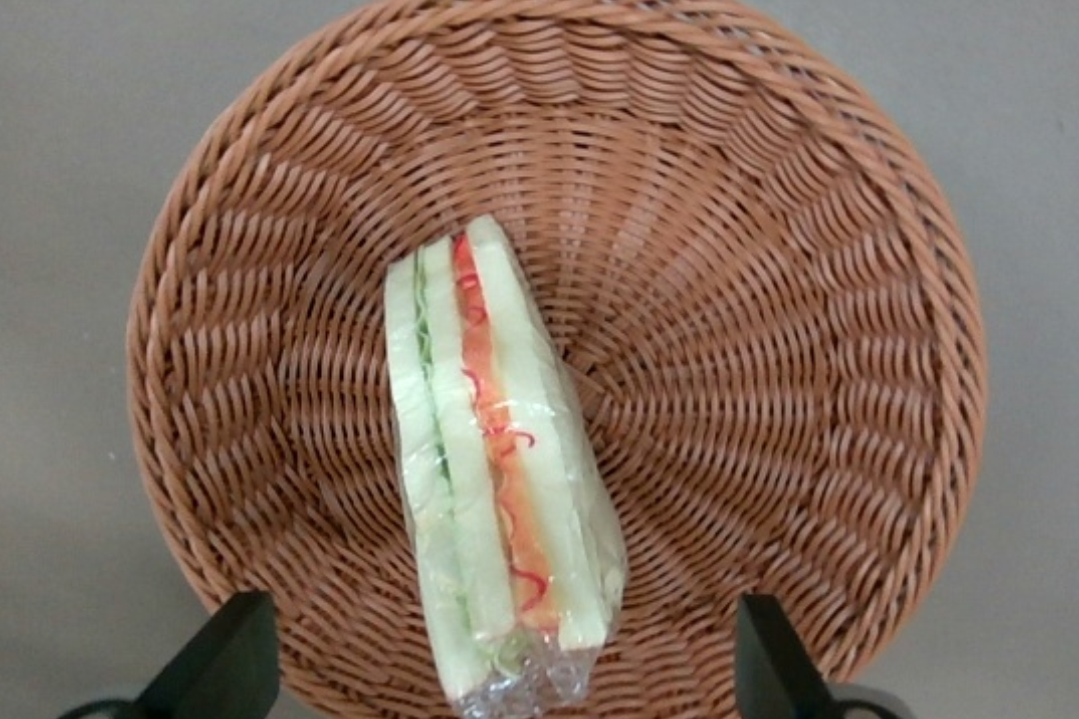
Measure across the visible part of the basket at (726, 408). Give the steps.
Physical size ≈ 28.6 cm
Edges: (261, 75), (855, 669)
Size in pixels = sqrt((855 - 261)^2 + (669 - 75)^2) = 840 px
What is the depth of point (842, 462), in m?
0.303
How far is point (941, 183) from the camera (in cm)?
29.7
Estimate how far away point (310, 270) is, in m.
0.299
